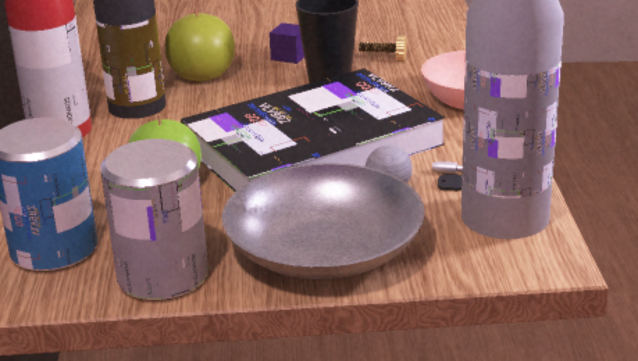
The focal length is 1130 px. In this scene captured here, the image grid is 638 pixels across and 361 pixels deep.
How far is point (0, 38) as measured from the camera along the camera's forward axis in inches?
78.55

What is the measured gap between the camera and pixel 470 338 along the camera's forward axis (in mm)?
2336

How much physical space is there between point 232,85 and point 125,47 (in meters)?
0.148

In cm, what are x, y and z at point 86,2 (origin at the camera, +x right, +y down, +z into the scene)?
(-30.9, -23.8, 150.5)

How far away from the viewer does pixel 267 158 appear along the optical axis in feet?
3.383

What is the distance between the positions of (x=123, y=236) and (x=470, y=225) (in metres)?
0.297

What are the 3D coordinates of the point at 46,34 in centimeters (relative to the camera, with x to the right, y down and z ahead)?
(-26.1, -14.1, 108.3)

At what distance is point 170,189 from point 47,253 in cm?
14.4

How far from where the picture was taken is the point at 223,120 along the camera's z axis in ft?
3.627

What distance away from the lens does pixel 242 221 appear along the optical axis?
3.131 feet

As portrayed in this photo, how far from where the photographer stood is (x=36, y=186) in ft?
2.926

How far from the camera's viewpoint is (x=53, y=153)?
88.7cm

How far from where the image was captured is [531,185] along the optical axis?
3.054ft

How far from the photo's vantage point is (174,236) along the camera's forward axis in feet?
2.837

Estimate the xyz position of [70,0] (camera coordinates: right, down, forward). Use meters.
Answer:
(-0.241, -0.174, 1.094)
